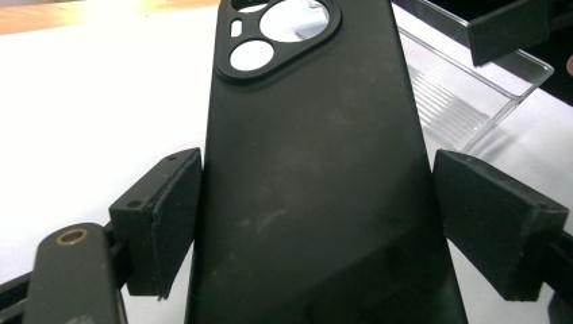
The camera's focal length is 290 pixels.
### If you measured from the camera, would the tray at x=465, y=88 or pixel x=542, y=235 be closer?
Pixel x=542, y=235

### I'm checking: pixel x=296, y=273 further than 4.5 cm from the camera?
Yes

